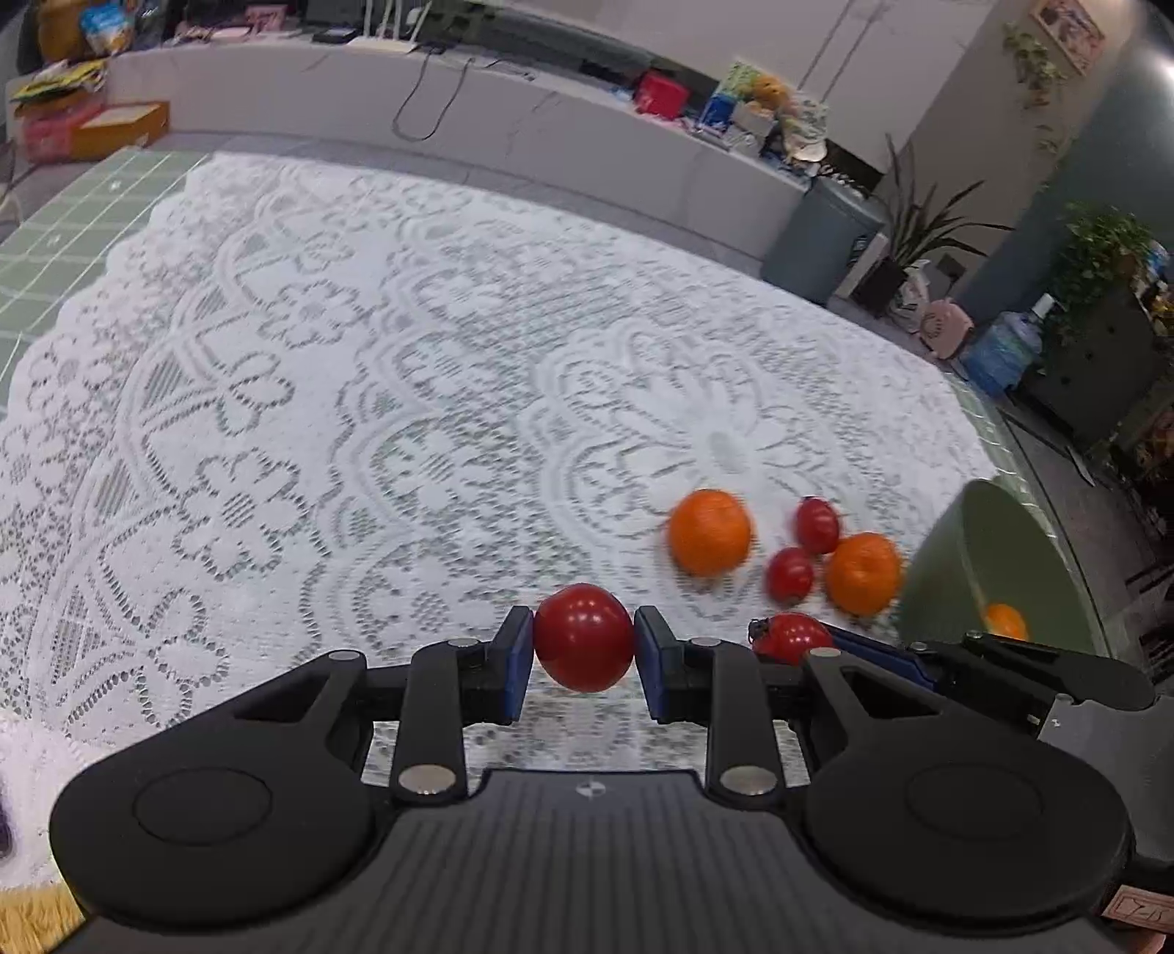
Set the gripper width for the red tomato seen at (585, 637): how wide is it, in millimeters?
Maybe 28 millimeters.
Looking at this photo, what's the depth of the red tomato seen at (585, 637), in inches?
I'd say 6 inches.
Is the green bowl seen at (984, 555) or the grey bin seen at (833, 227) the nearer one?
The green bowl sits closer.
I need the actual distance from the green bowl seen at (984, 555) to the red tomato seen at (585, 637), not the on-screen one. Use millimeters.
Roughly 366 millimeters in a straight line.
